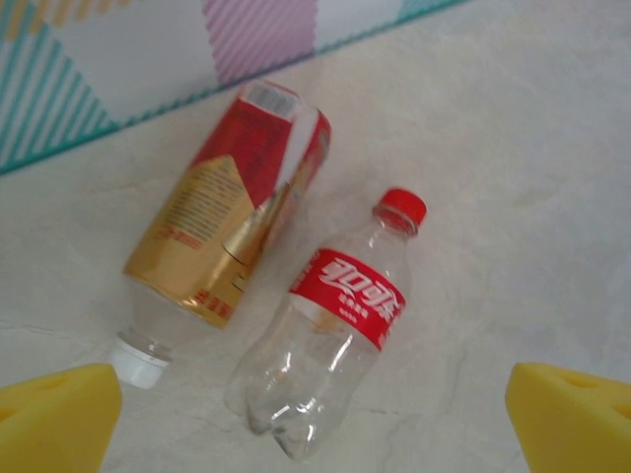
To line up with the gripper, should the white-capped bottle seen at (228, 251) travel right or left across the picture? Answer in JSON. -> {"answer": "right"}
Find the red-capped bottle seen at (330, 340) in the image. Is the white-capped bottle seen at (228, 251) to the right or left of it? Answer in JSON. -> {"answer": "left"}
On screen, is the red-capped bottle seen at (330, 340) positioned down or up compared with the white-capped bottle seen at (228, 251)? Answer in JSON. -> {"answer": "down"}
